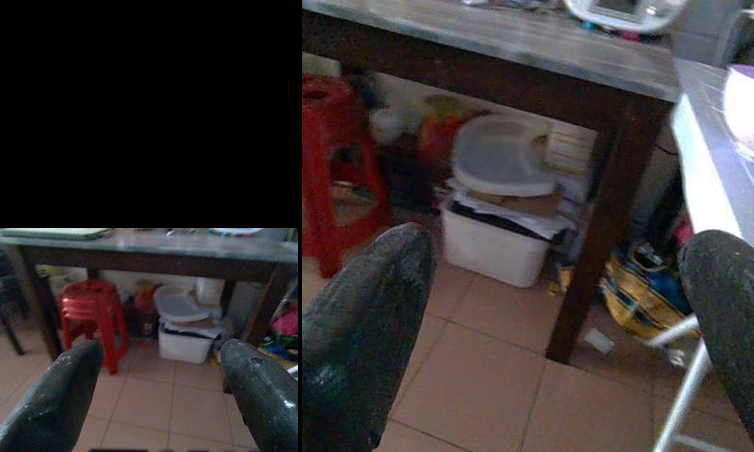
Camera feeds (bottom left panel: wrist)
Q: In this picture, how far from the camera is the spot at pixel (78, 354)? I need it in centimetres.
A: 7.6 centimetres
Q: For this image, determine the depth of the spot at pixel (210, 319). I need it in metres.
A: 1.077 metres
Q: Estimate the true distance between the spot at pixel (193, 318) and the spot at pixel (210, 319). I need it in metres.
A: 0.109 metres
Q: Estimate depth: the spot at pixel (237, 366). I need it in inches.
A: 3.3 inches
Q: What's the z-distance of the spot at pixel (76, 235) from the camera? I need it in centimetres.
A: 67.5 centimetres
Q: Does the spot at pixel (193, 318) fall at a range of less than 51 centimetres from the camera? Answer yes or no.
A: no
